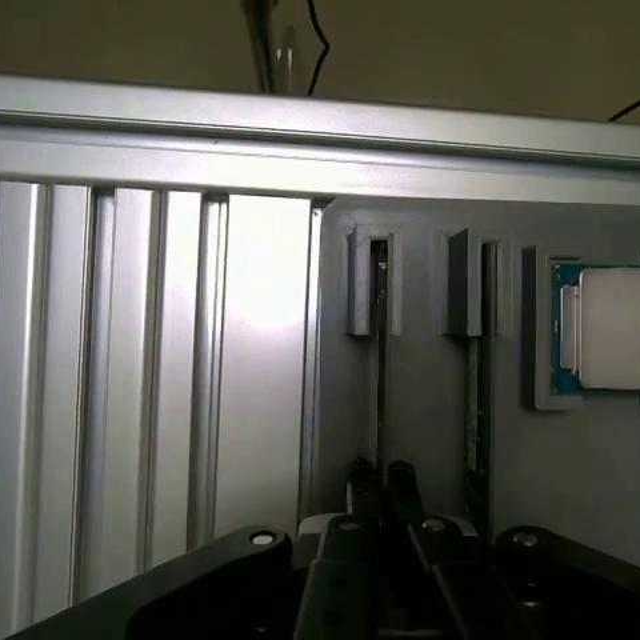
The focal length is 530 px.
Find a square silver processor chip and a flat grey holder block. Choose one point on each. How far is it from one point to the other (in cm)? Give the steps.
Square silver processor chip: pixel (631, 327), depth: about 17.7 cm
Flat grey holder block: pixel (603, 495), depth: about 18.9 cm
Offset in the image plane: about 6.1 cm
Depth offset = 18.9 - 17.7 = 1.2 cm
Total distance = sqrt(offset in the image plane^2 + depth offset^2) = sqrt(6.1^2 + 1.2^2) = 6.2 cm
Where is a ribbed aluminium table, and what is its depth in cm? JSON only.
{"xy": [108, 402], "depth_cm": 18.6}
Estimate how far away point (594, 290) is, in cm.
17.6
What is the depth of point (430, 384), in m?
0.184
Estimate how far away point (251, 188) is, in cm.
19.0
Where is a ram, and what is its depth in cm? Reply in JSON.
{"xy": [379, 346], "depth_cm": 18.0}
